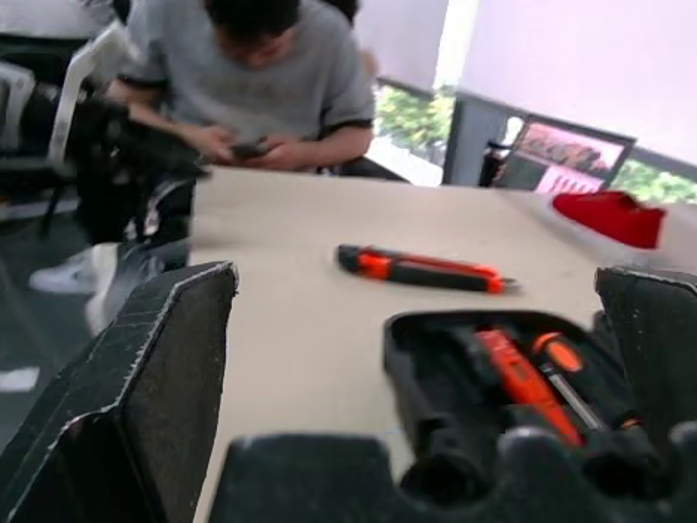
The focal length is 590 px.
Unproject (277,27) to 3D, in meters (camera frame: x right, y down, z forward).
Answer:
(-0.108, -0.361, 0.907)

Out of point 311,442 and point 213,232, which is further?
point 213,232

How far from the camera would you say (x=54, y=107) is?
0.449 metres

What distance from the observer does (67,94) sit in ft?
1.462

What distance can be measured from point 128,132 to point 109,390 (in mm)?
461

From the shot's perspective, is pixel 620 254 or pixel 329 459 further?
pixel 620 254

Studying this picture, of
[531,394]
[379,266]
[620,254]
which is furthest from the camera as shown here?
[620,254]

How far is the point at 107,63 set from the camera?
0.473 m

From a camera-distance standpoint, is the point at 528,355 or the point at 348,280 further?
the point at 348,280

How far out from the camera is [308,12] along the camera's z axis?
1.003 metres

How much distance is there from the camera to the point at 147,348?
0.215 ft

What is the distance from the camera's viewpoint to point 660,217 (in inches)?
22.82

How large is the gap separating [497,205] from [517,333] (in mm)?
398

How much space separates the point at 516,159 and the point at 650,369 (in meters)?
1.104

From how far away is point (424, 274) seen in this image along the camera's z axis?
47.2 centimetres

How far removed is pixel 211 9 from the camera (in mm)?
902

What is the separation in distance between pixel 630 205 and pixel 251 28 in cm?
61.5

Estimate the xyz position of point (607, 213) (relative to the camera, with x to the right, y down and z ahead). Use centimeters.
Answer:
(26.7, -5.0, 58.9)

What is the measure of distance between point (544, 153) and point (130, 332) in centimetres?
109.6

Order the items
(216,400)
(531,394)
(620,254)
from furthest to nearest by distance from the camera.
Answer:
(620,254), (531,394), (216,400)

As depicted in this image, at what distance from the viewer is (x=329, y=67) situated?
103.9cm

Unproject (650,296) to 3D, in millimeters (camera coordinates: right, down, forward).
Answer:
(44, 5, 83)

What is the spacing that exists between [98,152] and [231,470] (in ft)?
1.575
